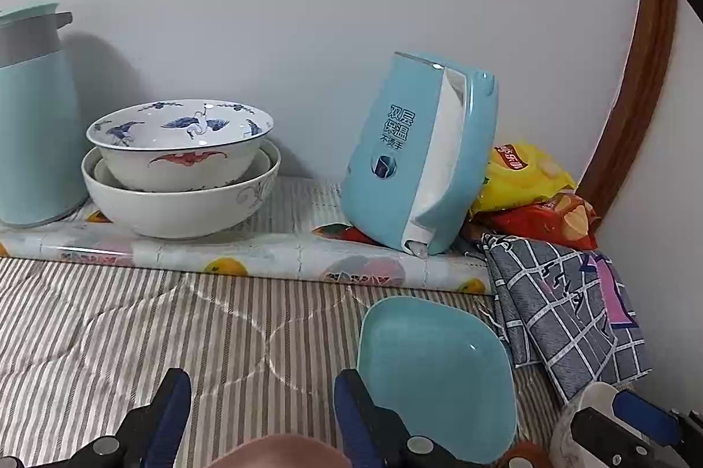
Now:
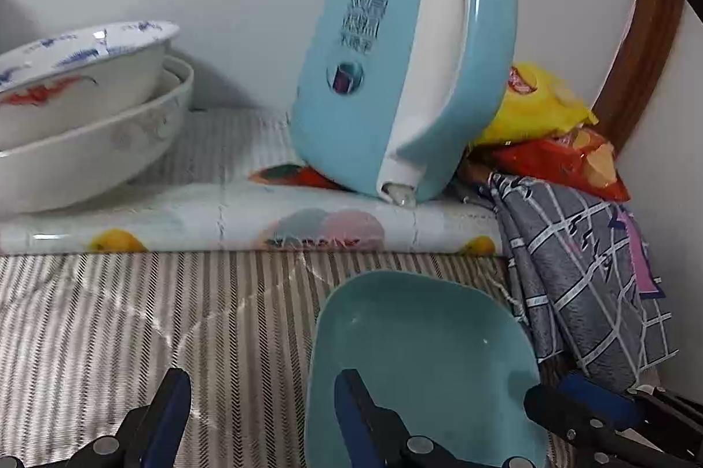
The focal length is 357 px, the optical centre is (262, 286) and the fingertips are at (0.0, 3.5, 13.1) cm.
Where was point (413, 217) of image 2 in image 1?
[425, 264]
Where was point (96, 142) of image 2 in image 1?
[225, 198]
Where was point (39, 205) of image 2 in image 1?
[171, 234]
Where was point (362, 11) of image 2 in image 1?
[398, 120]
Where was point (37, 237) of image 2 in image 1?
[165, 256]
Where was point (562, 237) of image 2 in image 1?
[533, 277]
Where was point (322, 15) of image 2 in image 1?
[369, 118]
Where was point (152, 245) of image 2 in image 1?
[252, 271]
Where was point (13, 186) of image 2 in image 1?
[154, 219]
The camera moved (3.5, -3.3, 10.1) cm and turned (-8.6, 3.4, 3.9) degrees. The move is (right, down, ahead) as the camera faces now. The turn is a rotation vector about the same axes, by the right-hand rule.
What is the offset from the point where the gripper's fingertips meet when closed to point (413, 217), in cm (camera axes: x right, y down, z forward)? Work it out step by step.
In image 1: (425, 264)
Lens distortion: too large to triangulate
Estimated depth ≈ 21.4 cm
Right of the camera ≈ 9.8 cm
Down from the camera ≈ -4.5 cm
From the fingertips = (right, down, depth) − fingertips = (9.8, -4.5, 21.4) − (0.0, 3.5, 13.1) = (9.8, -8.0, 8.3) cm
Would the fingertips close on that exact spot? no
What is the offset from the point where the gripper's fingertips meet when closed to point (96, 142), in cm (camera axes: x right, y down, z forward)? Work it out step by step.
In image 1: (225, 198)
Lens distortion: too large to triangulate
Estimated depth ≈ 15.7 cm
Right of the camera ≈ -8.4 cm
Down from the camera ≈ -7.4 cm
From the fingertips = (right, down, depth) − fingertips = (-8.4, -7.4, 15.7) − (0.0, 3.5, 13.1) = (-8.4, -10.9, 2.6) cm
Would the fingertips close on that exact spot? no
